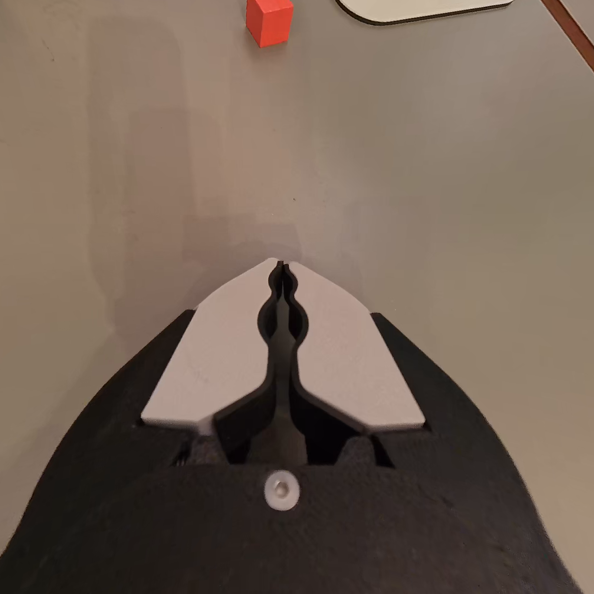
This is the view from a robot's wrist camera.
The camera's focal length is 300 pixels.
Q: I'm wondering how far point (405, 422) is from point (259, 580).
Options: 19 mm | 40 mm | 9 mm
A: 40 mm
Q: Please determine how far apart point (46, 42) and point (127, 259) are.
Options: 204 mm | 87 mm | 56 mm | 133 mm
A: 133 mm
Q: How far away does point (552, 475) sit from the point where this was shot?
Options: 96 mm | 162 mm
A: 162 mm
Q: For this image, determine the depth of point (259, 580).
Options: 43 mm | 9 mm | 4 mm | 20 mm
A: 43 mm
